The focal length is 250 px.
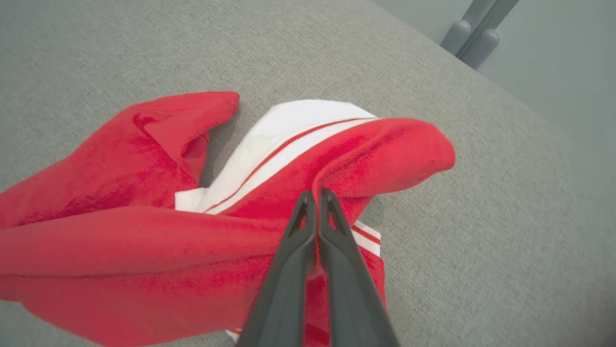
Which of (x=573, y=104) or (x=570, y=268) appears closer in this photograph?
(x=570, y=268)

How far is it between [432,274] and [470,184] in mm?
84

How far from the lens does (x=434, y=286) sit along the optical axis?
177 millimetres

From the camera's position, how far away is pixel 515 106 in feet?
0.83

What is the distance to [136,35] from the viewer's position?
0.768 feet

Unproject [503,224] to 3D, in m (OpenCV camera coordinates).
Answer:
(0.156, 0.041, 0.200)

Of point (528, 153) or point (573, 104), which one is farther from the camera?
point (573, 104)

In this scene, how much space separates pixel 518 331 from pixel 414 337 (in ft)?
0.26

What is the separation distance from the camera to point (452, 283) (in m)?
0.18

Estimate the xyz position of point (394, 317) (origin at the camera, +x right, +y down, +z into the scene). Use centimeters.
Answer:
(5.8, 9.6, 16.8)

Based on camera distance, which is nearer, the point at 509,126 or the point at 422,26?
the point at 509,126

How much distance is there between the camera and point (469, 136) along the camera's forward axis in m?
0.23

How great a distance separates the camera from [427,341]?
16.5cm

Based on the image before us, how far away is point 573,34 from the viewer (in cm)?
39.8

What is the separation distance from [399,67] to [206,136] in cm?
19.2

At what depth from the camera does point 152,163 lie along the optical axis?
0.553 feet

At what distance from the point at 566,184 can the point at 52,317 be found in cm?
41.0

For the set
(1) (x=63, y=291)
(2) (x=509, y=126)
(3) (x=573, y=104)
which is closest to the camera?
(1) (x=63, y=291)

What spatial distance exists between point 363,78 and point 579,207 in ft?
0.74

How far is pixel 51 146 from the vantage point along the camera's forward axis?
0.20 meters

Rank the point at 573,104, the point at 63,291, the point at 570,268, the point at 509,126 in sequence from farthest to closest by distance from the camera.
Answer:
the point at 573,104, the point at 509,126, the point at 570,268, the point at 63,291

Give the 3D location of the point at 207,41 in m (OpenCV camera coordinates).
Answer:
(-0.094, -0.124, 0.237)

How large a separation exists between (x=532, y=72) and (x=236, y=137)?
0.59m
